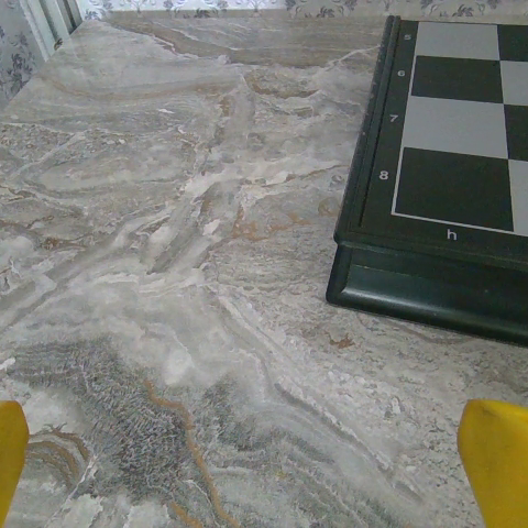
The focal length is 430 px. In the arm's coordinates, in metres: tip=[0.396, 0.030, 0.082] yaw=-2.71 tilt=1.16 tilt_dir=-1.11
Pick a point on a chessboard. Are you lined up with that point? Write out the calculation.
Chessboard: pixel (457, 235)
Where the gripper would land, going straight down: (253, 497)
Error right in the picture ≈ 0.074 m
Error up in the picture ≈ 0.069 m
Picture right, in the arm's axes = (cos(yaw), sin(yaw)) = (cos(-2.71), sin(-2.71)) = (-0.908, -0.418)
Picture up, in the arm's axes = (-sin(yaw), cos(yaw)) = (0.418, -0.908)
Move = error right × picture right + error up × picture up = 0.074 × (-0.908, -0.418) + 0.069 × (0.418, -0.908) = (-0.038, -0.094) m
Target = tip + move = (0.396, 0.030) + (-0.038, -0.094) = (0.358, -0.064) m
Distance to move = √((-0.038)² + (-0.094)²) = 0.101 m
Lined up (within 0.02 m)? 0.101 ≥ 0.02, so no
